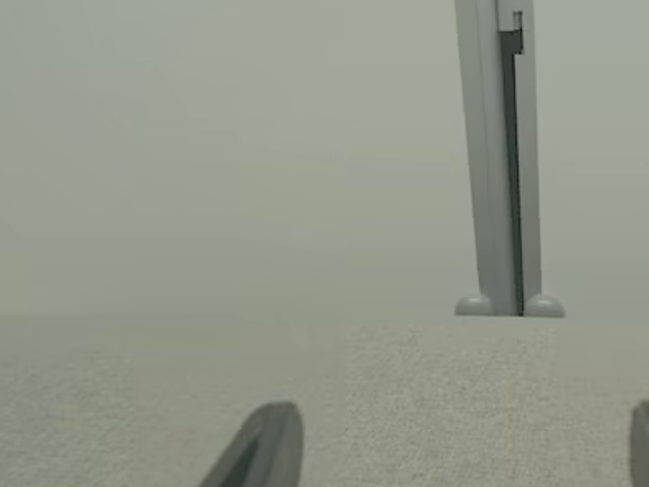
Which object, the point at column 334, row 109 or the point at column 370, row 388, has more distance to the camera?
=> the point at column 334, row 109
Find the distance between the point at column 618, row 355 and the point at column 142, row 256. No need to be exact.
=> 0.64 m
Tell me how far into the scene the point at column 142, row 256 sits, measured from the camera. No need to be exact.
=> 0.93 m
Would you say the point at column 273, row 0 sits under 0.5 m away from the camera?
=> nope
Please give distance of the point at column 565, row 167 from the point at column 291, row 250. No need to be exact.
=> 0.29 m
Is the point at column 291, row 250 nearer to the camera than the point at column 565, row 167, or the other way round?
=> the point at column 565, row 167
